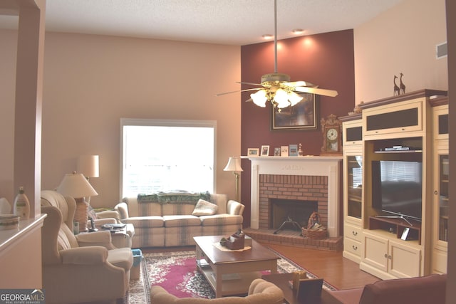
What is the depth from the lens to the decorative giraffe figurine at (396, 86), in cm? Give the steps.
Edge pixels: (395, 75), (396, 95)
Physical size across the line of sight ≈ 26.6 cm
Apparent size = sqrt((396 - 395)^2 + (95 - 75)^2) = 20 px
Focal length ≈ 360 px
Distance from the camera = focal length * physical size / apparent size = 360 * 26.6 / 20 = 478.8 cm
